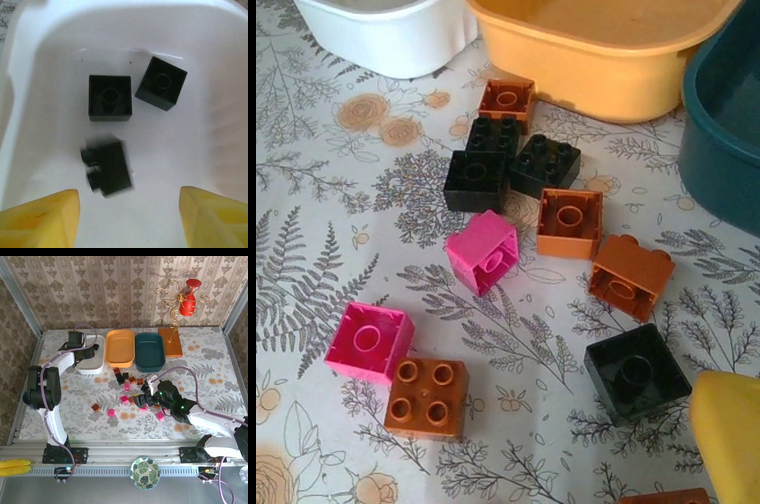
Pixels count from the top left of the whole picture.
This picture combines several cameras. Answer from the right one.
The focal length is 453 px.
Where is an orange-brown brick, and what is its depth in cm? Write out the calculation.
Position in the image: (426, 394)
Endpoints: (423, 438), (431, 358)
Size in pixels = sqrt((431 - 423)^2 + (438 - 358)^2) = 80 px
Physical size ≈ 3.3 cm
Depth = focal length * physical size / size in pixels = 453 * 3.3 / 80 = 18.7 cm
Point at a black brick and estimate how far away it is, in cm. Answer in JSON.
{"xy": [636, 373], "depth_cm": 18.6}
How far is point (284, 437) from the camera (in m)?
0.213
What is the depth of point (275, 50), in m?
0.410
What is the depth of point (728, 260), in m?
0.231
